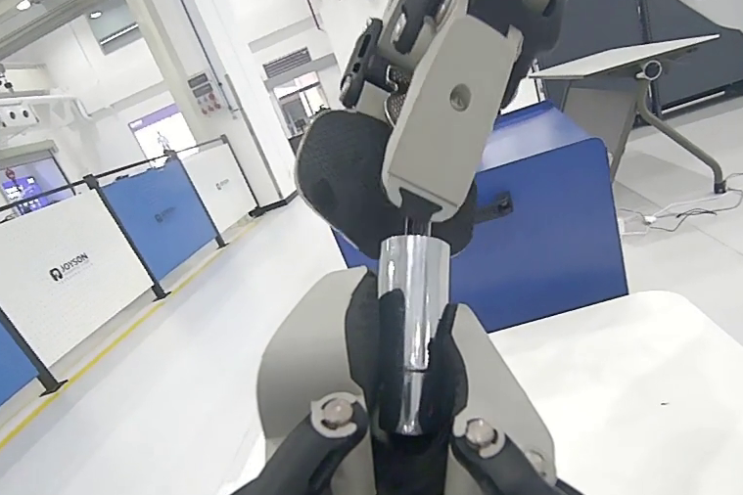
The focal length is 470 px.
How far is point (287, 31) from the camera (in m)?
6.637
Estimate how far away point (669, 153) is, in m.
3.074
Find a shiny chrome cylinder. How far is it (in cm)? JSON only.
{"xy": [413, 268], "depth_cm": 11.8}
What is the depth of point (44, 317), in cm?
316.0
